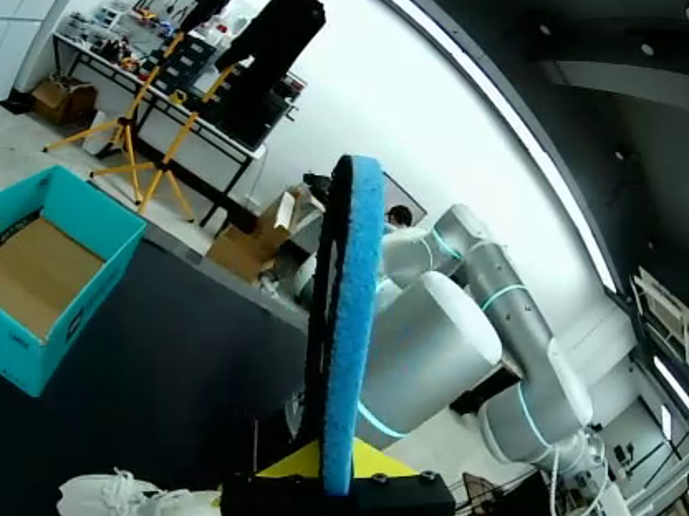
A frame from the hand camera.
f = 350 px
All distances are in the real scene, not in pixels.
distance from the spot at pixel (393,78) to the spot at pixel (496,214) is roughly 1.72 meters
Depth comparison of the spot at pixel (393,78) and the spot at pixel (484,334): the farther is the spot at pixel (393,78).
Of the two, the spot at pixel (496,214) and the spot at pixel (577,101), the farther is the spot at pixel (496,214).
